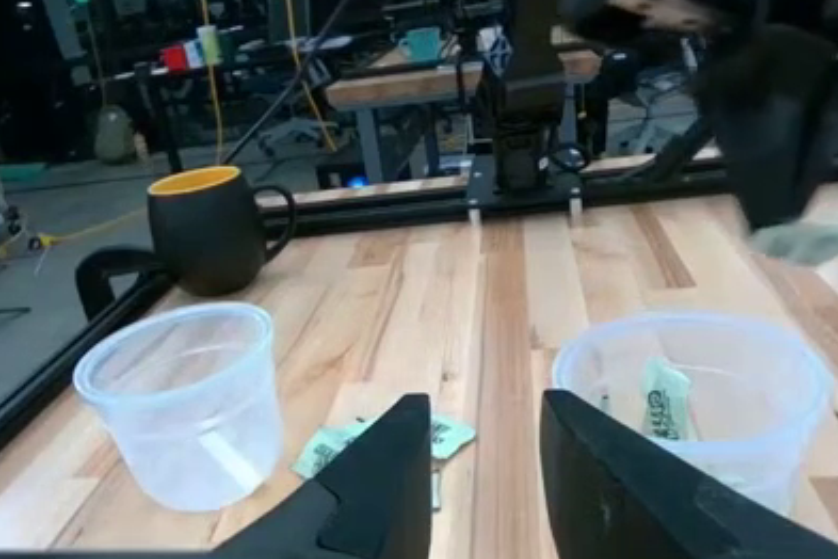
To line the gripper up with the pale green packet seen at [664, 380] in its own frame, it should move 86 mm to the right and 71 mm down.
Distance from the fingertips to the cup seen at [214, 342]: 335 mm.
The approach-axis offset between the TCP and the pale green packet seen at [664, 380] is 161 mm.
